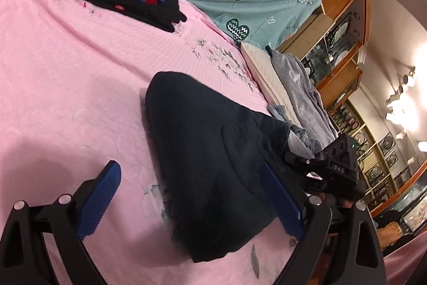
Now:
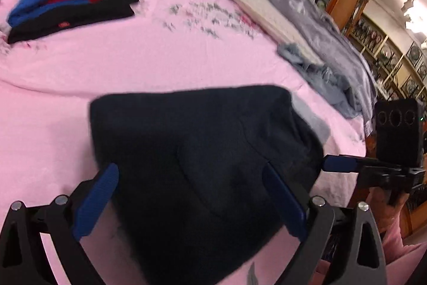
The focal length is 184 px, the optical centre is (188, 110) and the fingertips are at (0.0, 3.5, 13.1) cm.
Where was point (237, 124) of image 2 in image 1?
[256, 131]
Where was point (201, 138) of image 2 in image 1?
[234, 131]
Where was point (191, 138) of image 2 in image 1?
[230, 128]
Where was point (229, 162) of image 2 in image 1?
[248, 154]
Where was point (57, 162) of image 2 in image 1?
[101, 111]
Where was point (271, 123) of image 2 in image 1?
[272, 143]
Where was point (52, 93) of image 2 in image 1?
[105, 55]
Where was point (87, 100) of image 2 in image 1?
[136, 76]
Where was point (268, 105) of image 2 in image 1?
[272, 130]
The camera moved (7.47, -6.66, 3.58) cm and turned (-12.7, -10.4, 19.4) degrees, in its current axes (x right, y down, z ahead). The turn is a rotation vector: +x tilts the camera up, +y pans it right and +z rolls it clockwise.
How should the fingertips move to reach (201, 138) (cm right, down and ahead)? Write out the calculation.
Match in image 1: (234, 131)
Lens distortion: small
Corrected for the turn = (234, 131) rotated by (12.7, 10.4, -19.4) degrees = (269, 67)
Shift in y = 67 − 138 = -71 px
Pixels from centre = 67 − 110 = -43 px
Depth = (focal length × move down − pixels from centre × move ahead) / shift = (184 × (-6.66) − (-43) × 3.58) / (-71) = (-1225.44 − (-153.94)) / (-71) = -1071.5 / (-71) = 15.1 cm
Right of the camera = (x − centre x) × depth / focal length = (201 − 188) × 15.1 / 184 = 1.1 cm
Down from the camera = (y − centre y) × depth / focal length = (138 − 110) × 15.1 / 184 = 2.3 cm
Offset = (right, down, depth) − fingertips = (1.1, 2.3, 15.1) − (0.0, 3.5, 13.1) = (1.1, -1.2, 2.0) cm
If I closed now, would that point be between the fingertips? no
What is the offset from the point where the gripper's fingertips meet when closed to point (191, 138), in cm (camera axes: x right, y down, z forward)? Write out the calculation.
Match in image 1: (230, 128)
Lens distortion: small
Corrected for the turn = (230, 128) rotated by (12.7, 10.4, -19.4) degrees = (264, 65)
Shift in x = 264 − 191 = 73 px
Pixels from centre = 264 − 188 = 76 px
Depth = (focal length × move right − pixels from centre × move ahead) / shift = (184 × 7.47 − 76 × 3.58) / 73 = (1374.48 − 272.08) / 73 = 1102.4 / 73 = 15.1 cm
Right of the camera = (x − centre x) × depth / focal length = (191 − 188) × 15.1 / 184 = 0.2 cm
Down from the camera = (y − centre y) × depth / focal length = (138 − 110) × 15.1 / 184 = 2.3 cm
Offset = (right, down, depth) − fingertips = (0.2, 2.3, 15.1) − (0.0, 3.5, 13.1) = (0.2, -1.2, 2.0) cm
If I closed now, would that point be between the fingertips? no
